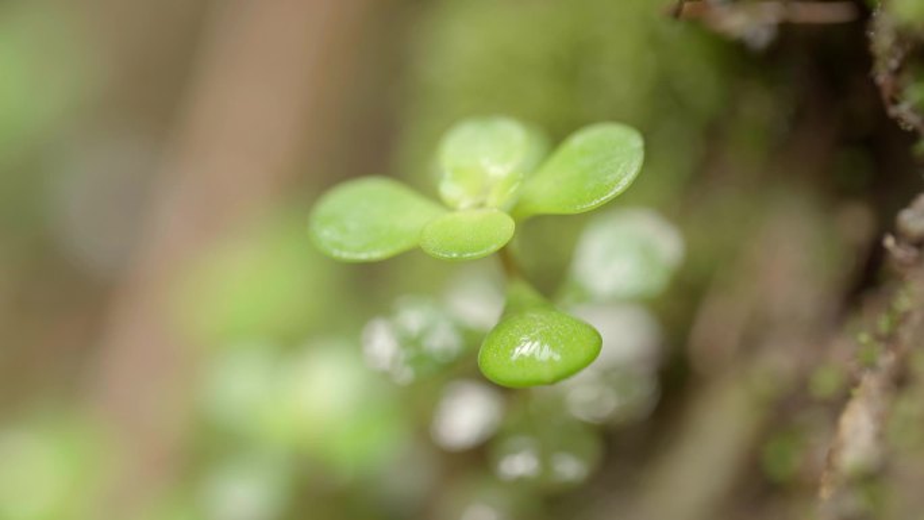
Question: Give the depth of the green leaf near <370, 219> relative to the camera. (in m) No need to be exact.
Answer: 0.08

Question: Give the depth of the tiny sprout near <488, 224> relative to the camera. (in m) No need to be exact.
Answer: 0.07

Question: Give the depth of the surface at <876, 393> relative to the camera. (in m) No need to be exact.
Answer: 0.08

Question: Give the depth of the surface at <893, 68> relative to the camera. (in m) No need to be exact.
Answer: 0.08

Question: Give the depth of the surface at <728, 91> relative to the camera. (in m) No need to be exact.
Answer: 0.10

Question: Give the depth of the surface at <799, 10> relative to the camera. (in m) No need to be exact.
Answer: 0.09

